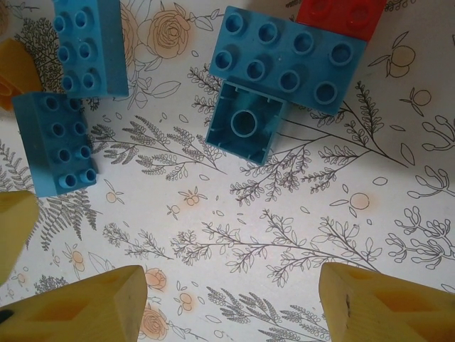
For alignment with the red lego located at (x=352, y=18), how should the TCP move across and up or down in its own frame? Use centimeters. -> It's 4.9 cm to the right and 8.0 cm up in the gripper's frame.
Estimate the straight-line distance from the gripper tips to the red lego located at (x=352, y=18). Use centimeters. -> About 10.9 cm straight-line.
